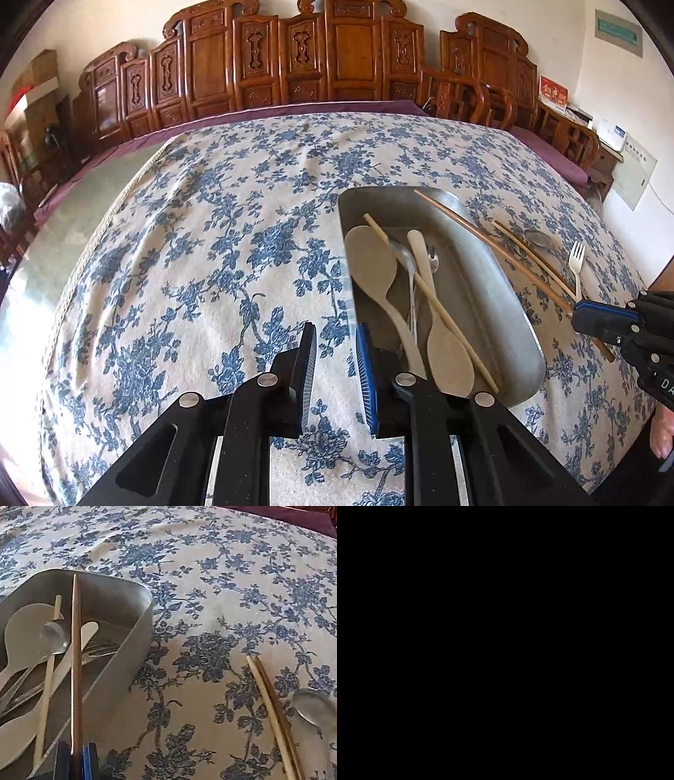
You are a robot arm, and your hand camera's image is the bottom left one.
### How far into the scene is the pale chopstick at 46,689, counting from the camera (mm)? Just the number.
219

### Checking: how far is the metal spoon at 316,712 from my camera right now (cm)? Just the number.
24.4

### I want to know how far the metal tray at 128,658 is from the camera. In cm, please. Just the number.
22.8

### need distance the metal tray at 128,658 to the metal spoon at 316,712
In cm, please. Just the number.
16.7

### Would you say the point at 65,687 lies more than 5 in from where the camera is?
Yep

